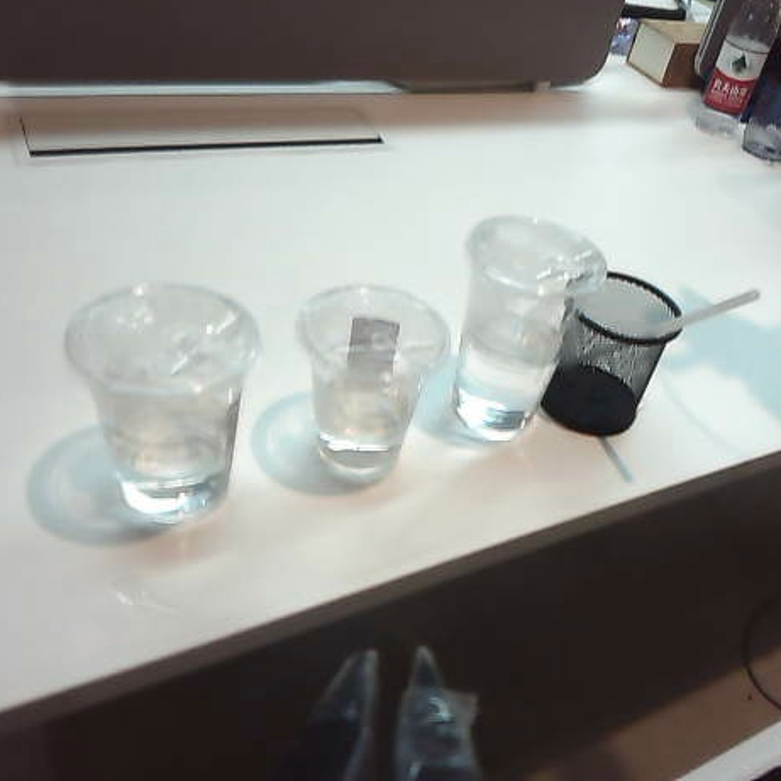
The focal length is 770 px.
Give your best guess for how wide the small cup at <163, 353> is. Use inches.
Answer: 3.3
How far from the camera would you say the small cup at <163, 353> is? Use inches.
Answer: 15.9
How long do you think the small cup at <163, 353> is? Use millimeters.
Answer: 138
